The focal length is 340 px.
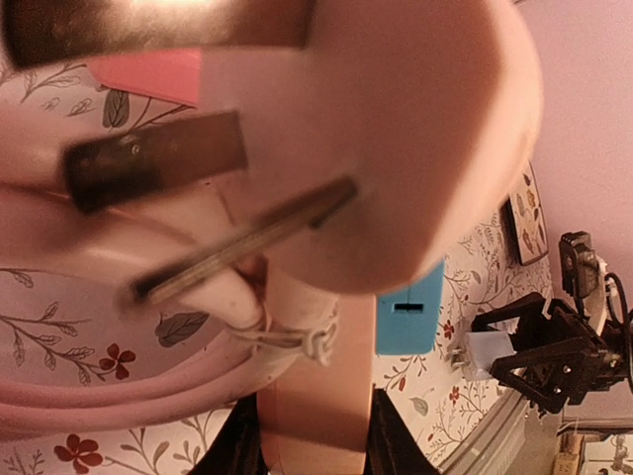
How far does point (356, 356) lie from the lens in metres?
0.073

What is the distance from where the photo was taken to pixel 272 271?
0.205 feet

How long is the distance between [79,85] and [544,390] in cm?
37.6

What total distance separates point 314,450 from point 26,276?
122 millimetres

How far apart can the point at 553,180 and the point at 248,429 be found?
2.496ft

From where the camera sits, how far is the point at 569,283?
243mm

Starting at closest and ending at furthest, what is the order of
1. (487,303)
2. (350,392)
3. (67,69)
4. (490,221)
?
(350,392)
(67,69)
(487,303)
(490,221)

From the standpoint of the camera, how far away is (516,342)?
29.4 centimetres

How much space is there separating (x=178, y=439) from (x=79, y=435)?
0.045m

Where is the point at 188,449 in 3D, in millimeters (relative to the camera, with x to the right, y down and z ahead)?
(-57, 98, 124)

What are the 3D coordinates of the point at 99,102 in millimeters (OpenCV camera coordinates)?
(-100, -61, 128)

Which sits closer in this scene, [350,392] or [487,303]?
[350,392]

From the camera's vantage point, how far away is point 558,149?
0.577 m

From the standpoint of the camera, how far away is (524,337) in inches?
11.49

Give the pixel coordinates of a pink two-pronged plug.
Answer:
[396, 128]

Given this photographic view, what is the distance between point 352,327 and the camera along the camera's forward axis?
2.95 inches

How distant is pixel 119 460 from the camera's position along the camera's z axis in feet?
0.340

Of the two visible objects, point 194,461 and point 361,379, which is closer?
point 361,379
